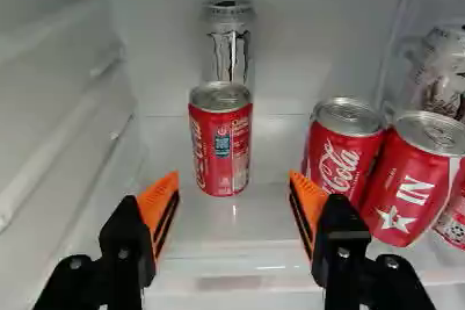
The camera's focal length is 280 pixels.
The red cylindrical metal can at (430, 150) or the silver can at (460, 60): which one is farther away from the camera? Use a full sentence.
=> From the camera's viewpoint, the farther of the red cylindrical metal can at (430, 150) and the silver can at (460, 60) is the silver can.
